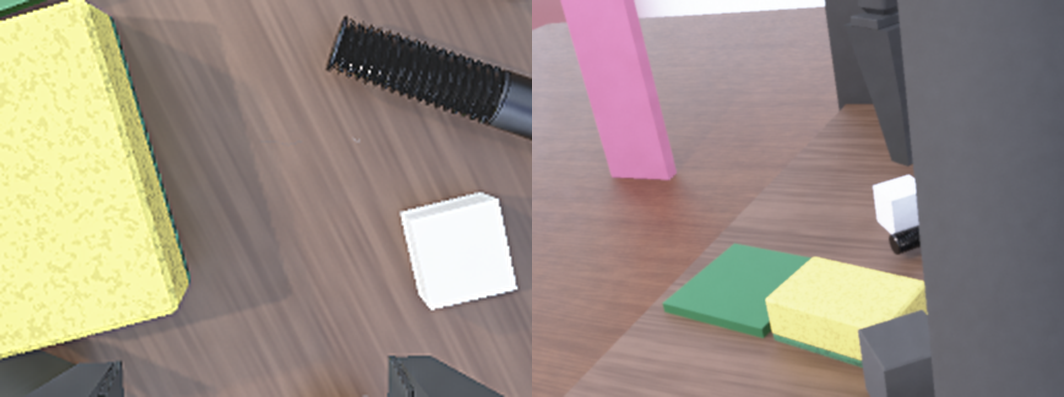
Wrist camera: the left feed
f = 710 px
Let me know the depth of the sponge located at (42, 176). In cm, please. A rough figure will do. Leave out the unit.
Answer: 23
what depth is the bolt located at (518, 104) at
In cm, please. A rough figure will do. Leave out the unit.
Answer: 24
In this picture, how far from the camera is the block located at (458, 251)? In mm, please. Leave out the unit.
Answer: 246
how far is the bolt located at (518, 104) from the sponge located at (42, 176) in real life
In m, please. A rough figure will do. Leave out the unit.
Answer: 0.16
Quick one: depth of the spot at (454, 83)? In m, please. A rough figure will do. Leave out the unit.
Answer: 0.24
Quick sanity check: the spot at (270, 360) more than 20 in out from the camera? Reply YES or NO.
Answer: NO
